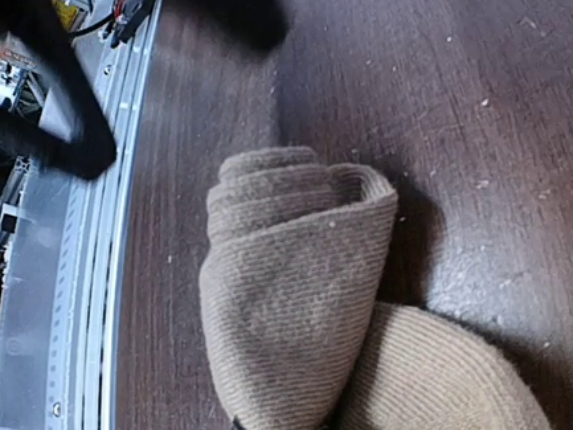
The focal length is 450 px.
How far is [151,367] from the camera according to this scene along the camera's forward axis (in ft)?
0.564

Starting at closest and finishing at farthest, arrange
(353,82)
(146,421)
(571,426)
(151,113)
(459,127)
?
1. (571,426)
2. (459,127)
3. (353,82)
4. (146,421)
5. (151,113)

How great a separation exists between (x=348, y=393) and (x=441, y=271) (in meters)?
0.031

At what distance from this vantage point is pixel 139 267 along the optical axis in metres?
0.204

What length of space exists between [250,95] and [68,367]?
20.8 centimetres

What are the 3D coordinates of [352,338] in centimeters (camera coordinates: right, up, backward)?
(1.2, -2.3, -8.2)

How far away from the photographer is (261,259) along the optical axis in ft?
0.269

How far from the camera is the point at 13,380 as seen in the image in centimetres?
40.8

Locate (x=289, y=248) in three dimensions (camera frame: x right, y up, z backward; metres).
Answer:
(0.000, -0.006, -0.083)

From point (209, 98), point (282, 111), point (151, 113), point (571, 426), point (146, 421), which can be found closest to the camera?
point (571, 426)

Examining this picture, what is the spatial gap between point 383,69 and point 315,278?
0.063 meters

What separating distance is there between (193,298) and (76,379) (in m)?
0.142

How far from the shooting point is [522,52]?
82 mm

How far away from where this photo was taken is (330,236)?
0.278 ft

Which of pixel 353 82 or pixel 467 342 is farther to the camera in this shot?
pixel 353 82

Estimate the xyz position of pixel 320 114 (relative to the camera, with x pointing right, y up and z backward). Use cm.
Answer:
(1.0, 2.9, -12.9)

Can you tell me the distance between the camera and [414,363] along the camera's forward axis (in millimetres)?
77

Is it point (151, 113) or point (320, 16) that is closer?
point (320, 16)

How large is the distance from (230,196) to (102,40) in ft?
1.417

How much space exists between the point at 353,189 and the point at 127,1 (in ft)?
1.207

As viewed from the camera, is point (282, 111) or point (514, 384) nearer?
point (514, 384)

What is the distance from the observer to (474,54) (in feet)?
0.302

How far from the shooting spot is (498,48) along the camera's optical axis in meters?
0.087
